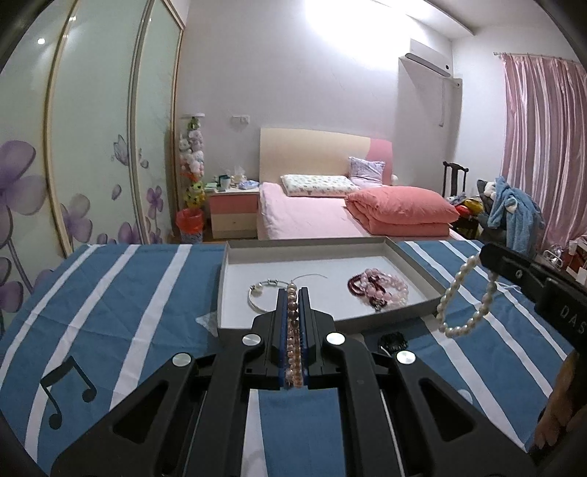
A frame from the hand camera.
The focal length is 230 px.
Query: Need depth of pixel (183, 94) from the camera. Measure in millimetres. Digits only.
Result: 1689
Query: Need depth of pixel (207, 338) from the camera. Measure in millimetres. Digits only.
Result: 233
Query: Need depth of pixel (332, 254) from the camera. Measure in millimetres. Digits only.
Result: 426
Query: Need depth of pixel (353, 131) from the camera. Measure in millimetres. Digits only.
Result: 2170
